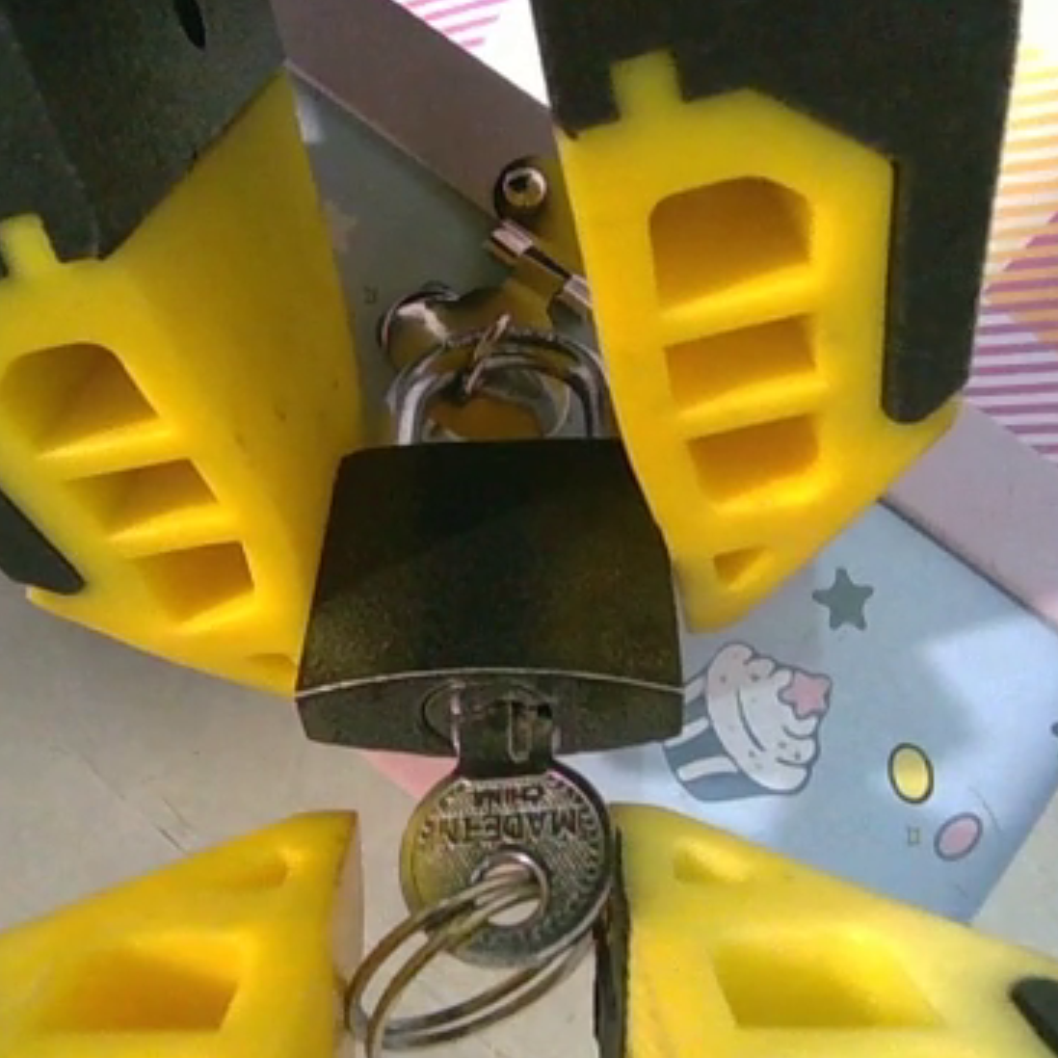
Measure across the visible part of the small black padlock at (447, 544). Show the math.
Physical size ≈ 2.9 cm
Opposite edges: (325, 544), (663, 544)
Size in the image = 663 − 325 = 338 px
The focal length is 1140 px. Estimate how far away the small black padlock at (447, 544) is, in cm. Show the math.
Distance from the camera = focal length × physical size / size in the image = 1140 × 2.9 / 338 = 9.8 cm
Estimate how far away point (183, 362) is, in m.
0.08
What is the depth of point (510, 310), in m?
0.13
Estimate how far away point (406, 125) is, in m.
0.14
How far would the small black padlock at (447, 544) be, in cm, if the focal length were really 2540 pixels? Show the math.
Distance from the camera = focal length × physical size / size in the image = 2540 × 2.9 / 338 = 21.8 cm
